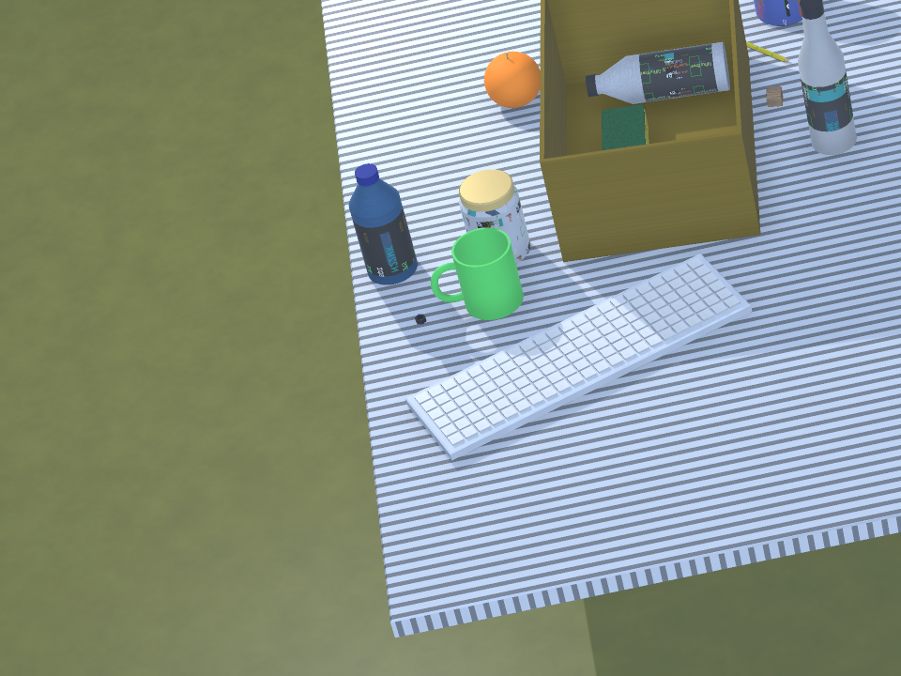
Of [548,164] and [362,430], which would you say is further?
[362,430]

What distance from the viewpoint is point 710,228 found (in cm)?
471.3

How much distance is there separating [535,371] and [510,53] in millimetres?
603

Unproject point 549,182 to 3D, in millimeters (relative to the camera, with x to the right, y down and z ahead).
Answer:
(127, -199, 4668)

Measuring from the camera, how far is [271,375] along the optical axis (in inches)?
228.19

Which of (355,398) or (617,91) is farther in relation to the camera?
(355,398)

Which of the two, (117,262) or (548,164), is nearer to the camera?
(548,164)

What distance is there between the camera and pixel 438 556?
4.39 m

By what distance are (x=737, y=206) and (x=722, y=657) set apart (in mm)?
772

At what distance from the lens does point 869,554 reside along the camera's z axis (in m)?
5.24

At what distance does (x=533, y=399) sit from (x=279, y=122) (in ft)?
6.07

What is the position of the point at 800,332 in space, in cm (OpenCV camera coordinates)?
(43.8, -0.6, 456.2)

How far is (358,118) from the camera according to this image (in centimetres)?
507.6

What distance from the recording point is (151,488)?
18.541ft

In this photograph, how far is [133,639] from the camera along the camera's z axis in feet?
17.74

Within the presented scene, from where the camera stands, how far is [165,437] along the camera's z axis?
573.5cm

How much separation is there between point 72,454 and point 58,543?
0.648 feet
